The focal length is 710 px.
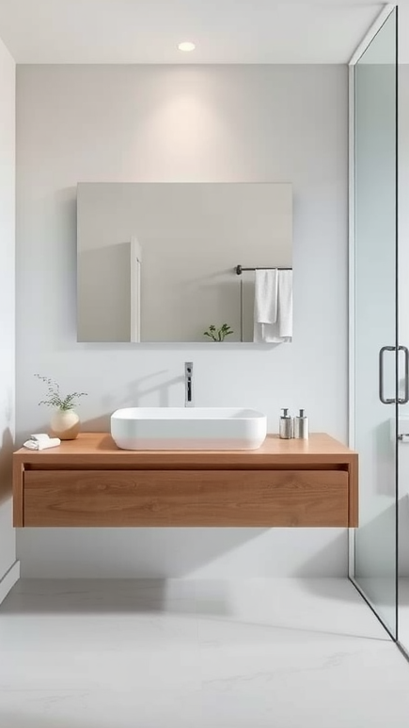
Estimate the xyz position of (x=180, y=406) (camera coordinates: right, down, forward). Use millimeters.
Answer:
(-119, 208, 3483)

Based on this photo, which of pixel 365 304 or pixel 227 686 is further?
pixel 365 304

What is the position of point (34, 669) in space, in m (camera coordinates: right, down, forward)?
(-0.61, 1.09, 2.55)

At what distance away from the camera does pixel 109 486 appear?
112 inches

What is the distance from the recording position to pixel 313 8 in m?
2.86

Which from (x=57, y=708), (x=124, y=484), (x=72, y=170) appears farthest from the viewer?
(x=72, y=170)

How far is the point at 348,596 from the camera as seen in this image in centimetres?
328

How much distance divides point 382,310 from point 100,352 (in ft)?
4.45

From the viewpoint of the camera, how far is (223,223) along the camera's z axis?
3.42 meters

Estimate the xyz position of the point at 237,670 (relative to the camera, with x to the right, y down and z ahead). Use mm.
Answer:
(117, 1087, 2549)

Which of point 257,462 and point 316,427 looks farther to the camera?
point 316,427

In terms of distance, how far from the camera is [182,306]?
11.2ft

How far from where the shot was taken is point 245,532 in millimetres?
3513

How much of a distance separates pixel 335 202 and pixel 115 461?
1679 millimetres

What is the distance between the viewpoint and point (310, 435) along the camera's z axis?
3410 mm

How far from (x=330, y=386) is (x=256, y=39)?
5.37 ft

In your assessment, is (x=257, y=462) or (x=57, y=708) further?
(x=257, y=462)

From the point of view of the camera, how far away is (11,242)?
11.1 ft

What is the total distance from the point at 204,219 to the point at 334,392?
1.05m

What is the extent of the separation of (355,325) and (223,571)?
136 cm

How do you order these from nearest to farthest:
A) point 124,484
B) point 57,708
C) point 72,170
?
point 57,708 → point 124,484 → point 72,170

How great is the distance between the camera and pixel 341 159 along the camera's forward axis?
3.49m

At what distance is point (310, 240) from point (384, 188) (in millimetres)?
637
